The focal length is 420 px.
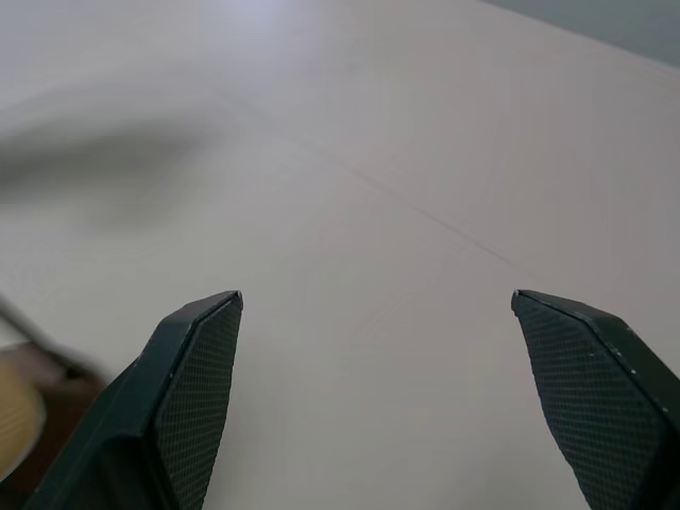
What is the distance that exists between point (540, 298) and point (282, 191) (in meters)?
0.235

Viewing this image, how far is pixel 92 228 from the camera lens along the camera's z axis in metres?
0.282

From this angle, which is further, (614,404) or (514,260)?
(514,260)

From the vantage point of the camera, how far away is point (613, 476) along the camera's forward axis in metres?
0.066

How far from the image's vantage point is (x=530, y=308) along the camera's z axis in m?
0.094

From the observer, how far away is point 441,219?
290 millimetres

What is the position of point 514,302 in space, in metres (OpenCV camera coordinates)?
(0.044, 0.011, 0.102)

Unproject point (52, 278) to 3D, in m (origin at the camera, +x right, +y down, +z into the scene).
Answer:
(-0.172, 0.014, 0.254)

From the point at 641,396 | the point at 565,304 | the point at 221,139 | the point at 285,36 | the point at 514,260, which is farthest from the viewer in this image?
the point at 285,36

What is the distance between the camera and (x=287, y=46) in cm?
43.7

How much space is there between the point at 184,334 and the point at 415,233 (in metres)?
0.228

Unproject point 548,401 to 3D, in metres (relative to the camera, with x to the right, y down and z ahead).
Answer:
(0.044, 0.030, 0.086)

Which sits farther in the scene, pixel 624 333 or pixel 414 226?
pixel 414 226

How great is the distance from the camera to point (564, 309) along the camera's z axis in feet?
0.268

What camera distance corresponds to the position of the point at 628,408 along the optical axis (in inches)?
2.49

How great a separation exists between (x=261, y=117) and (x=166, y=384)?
332 mm

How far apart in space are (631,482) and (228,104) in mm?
380

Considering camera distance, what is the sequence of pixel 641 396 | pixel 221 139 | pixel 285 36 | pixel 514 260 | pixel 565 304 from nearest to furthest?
pixel 641 396 → pixel 565 304 → pixel 514 260 → pixel 221 139 → pixel 285 36

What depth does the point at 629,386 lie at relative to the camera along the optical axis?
0.206 ft

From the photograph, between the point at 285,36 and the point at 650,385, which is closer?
the point at 650,385

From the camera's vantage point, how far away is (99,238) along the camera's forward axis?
0.276 meters
